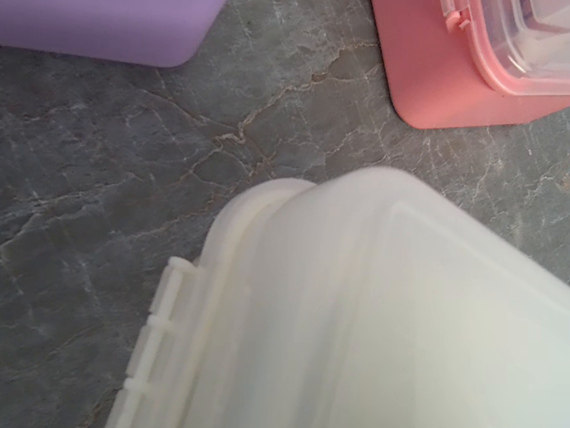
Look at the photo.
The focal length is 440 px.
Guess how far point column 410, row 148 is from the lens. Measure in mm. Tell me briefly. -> Seen from the camera, point column 410, row 148 lies at a depth of 267 millimetres.
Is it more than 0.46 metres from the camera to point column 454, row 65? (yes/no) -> no
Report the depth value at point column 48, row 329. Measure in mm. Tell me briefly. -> The distance from the camera to point column 48, row 329 is 166 millimetres.
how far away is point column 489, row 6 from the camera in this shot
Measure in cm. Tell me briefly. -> Seen from the camera, point column 489, row 6 lies at a depth of 20.1 centimetres.
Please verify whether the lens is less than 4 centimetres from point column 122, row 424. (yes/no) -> no
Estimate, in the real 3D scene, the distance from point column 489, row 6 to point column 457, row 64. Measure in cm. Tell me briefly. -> A string stretched from point column 489, row 6 to point column 457, row 64 would measure 2.5 centimetres.
